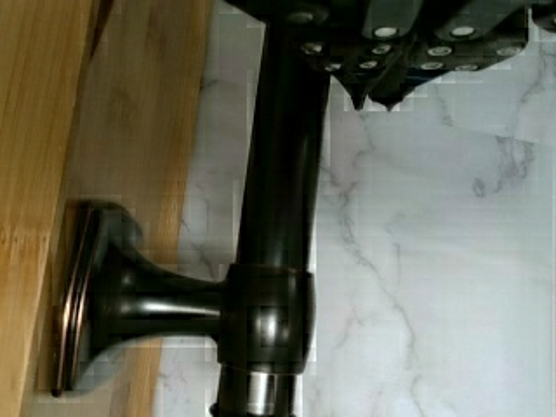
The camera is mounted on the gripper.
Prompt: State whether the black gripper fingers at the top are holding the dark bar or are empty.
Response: empty

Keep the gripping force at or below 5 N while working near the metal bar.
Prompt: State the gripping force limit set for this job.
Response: 5 N

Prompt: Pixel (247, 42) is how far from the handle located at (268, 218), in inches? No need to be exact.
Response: 5 inches.

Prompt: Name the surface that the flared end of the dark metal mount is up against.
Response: the light wooden surface

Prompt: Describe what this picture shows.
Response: A dark bronze-black metal bar with a flared mount is attached to light wood, with a white marble-patterned surface behind it and black gripper fingers at the top.

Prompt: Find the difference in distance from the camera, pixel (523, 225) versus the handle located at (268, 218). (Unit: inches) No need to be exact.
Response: 4 inches.

